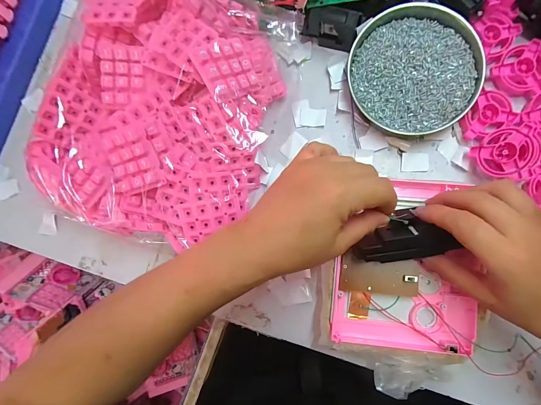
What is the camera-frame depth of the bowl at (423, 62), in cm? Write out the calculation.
Edge pixels: (345, 69), (485, 69)
True size across the line of sight: about 15.1 cm
Size in the image = 485 - 345 = 140 px
Focal length: about 290 px
Depth = focal length * true size / size in the image = 290 * 15.1 / 140 = 31.3 cm
